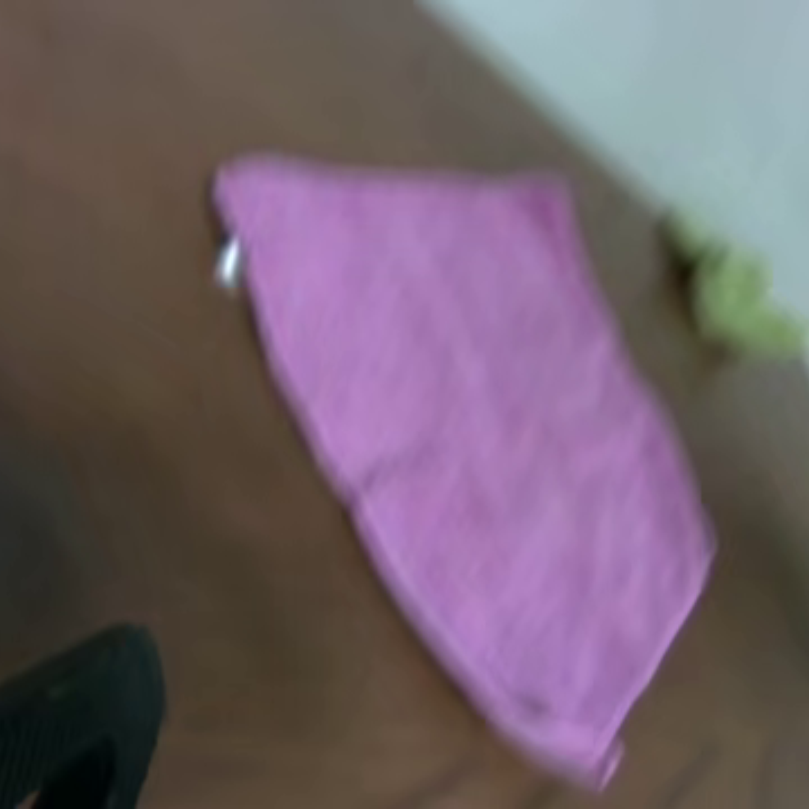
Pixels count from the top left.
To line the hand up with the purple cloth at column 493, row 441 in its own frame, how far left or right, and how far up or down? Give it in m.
right by 0.002 m; down by 0.105 m
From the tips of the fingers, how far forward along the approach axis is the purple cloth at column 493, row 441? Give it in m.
0.251 m
